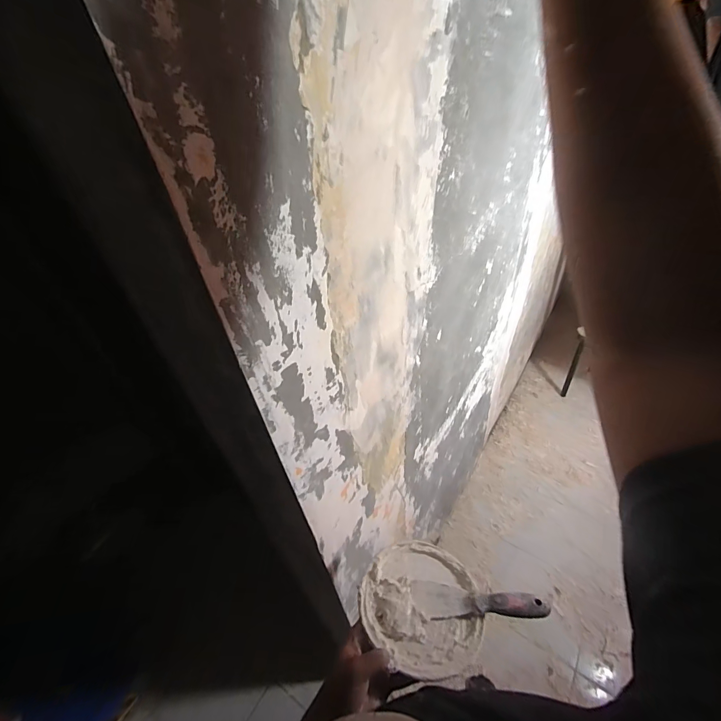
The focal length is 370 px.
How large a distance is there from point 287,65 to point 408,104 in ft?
0.559

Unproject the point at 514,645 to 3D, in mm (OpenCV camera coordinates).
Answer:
(621, 1142, 1457)

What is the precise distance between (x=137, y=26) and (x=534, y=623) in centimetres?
188.1

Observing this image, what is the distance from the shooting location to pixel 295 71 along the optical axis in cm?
25.4

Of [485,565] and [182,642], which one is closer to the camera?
[182,642]

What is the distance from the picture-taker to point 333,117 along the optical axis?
29.7 cm

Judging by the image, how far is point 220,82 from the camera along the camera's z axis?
0.703 ft

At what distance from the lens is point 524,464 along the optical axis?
6.632 ft

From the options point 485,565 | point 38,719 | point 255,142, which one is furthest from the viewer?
point 485,565

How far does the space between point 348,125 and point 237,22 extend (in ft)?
0.393

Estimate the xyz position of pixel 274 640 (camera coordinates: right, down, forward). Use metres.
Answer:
(-0.339, 1.120, 1.493)

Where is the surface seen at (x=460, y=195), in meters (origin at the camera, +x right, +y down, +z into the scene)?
(0.155, -0.254, 0.564)

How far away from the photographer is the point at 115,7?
0.165m

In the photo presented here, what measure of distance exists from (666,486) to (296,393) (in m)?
0.297

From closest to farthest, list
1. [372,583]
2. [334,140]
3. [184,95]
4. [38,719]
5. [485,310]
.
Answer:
[184,95] < [334,140] < [372,583] < [485,310] < [38,719]

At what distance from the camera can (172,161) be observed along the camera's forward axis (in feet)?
0.672

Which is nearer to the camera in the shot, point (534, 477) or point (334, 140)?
point (334, 140)

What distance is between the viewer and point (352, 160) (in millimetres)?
335

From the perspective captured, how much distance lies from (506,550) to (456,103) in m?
1.775

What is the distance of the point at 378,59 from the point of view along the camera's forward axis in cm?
31.8

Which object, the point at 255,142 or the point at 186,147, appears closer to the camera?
the point at 186,147

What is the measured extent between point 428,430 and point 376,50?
72.4cm

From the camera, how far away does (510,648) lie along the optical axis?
1.469 meters
